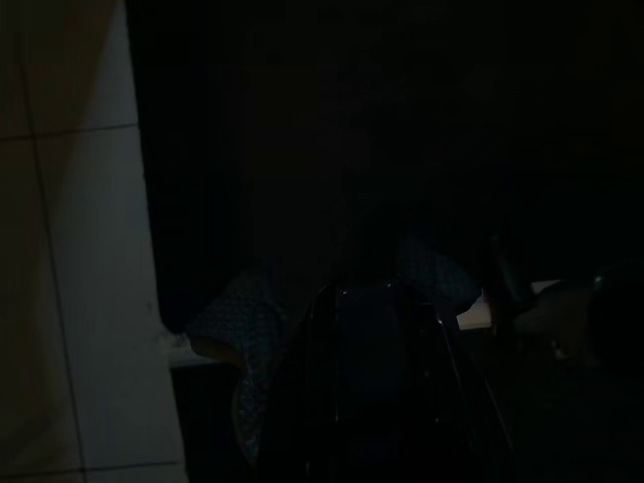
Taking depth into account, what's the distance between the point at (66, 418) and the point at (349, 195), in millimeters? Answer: Estimated: 629 millimeters.
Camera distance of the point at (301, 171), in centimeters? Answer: I'd say 62.4 centimeters.
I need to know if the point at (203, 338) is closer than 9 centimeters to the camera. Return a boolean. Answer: False
